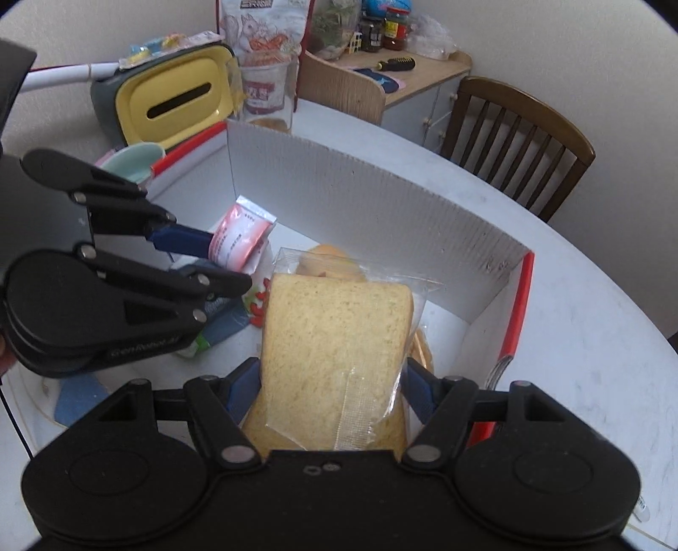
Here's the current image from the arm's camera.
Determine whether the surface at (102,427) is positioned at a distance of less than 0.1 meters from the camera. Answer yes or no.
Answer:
Yes
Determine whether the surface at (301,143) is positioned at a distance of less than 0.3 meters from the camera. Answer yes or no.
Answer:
Yes
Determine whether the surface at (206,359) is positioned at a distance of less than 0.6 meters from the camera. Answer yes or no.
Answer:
Yes
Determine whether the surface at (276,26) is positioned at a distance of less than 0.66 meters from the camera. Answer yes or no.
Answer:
Yes
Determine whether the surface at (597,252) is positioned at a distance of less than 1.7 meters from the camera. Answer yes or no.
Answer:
Yes
